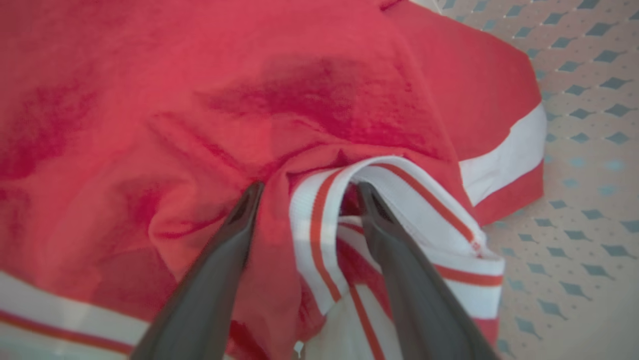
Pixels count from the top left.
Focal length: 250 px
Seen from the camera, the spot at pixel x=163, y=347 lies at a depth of 5 cm.
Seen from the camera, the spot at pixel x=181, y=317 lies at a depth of 5 cm.
